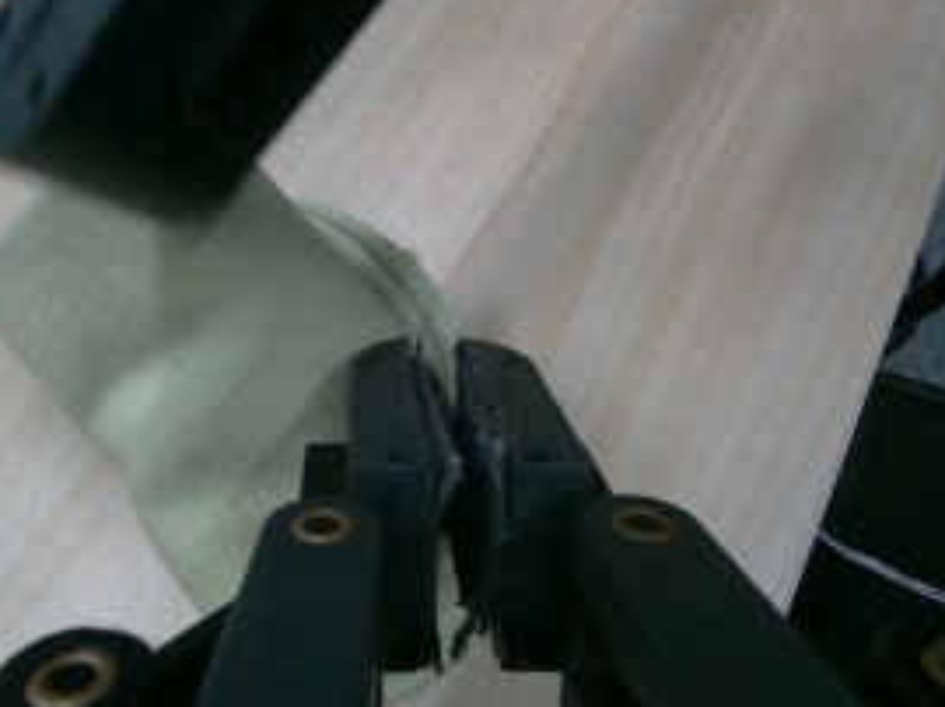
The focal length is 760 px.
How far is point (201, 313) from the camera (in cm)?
10.1
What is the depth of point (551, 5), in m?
0.17
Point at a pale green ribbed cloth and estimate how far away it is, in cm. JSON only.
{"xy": [197, 330], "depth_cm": 10.0}
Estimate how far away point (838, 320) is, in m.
0.14
